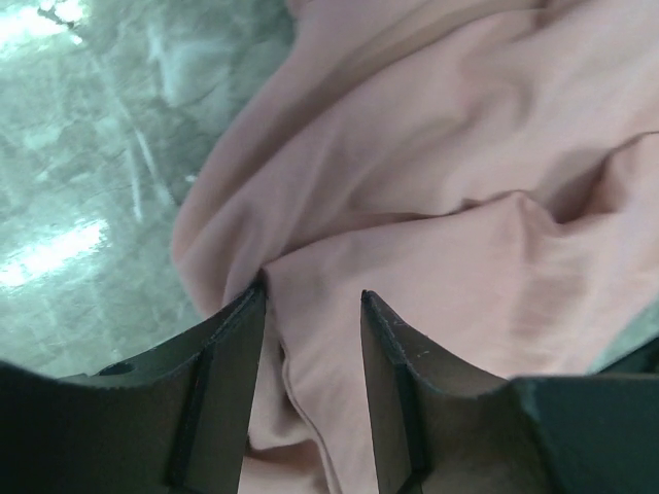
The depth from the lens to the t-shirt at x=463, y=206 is 175 millimetres.
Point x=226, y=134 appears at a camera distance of 127 millimetres.
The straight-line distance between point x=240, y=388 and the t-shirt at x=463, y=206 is 120 millimetres.
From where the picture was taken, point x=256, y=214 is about 135 millimetres away.
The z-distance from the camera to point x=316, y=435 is 172 millimetres.
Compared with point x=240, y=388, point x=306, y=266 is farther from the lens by 43 millimetres.
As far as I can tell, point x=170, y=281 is 149 millimetres from the camera.
